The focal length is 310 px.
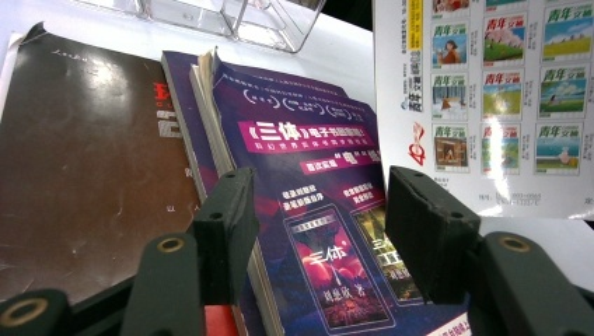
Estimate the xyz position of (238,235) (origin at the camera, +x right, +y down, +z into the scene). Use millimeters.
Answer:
(-15, 17, 78)

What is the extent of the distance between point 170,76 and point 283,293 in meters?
0.16

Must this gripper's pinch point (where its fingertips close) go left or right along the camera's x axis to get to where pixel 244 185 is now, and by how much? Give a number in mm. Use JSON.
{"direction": "left", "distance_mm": 25}

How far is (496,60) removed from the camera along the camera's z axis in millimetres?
211

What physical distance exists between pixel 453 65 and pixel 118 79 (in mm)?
228

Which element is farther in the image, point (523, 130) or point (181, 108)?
point (523, 130)

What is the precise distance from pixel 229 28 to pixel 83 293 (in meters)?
0.27

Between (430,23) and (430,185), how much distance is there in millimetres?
179

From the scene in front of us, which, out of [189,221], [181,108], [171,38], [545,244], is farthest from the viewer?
[545,244]

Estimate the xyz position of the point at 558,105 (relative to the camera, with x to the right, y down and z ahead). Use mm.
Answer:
(175, -42, 201)

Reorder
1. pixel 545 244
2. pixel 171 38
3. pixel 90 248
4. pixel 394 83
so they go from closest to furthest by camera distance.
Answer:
pixel 90 248 < pixel 394 83 < pixel 171 38 < pixel 545 244

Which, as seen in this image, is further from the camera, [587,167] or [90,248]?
[587,167]

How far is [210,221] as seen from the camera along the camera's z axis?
2.74 inches

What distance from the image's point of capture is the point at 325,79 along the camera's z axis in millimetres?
344

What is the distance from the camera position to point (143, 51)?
0.737ft

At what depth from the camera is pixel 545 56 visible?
20.1 centimetres

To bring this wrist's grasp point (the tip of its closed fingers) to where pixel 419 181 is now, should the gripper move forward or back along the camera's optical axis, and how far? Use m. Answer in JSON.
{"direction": "back", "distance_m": 0.021}

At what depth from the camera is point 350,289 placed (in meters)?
0.15

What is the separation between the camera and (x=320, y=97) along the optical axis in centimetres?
26.9

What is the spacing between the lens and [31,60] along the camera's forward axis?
0.541 feet

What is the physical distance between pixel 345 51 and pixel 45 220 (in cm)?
41.1

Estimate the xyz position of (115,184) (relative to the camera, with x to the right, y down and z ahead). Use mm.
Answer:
(-86, 8, 143)

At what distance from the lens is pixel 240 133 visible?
17.9 cm

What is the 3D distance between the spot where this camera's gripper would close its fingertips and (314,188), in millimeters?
71

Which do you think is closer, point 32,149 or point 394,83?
point 32,149

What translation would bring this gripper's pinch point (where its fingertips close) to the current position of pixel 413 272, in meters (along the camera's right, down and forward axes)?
(0.024, 0.022, -0.028)

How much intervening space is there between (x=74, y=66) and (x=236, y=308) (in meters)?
0.17
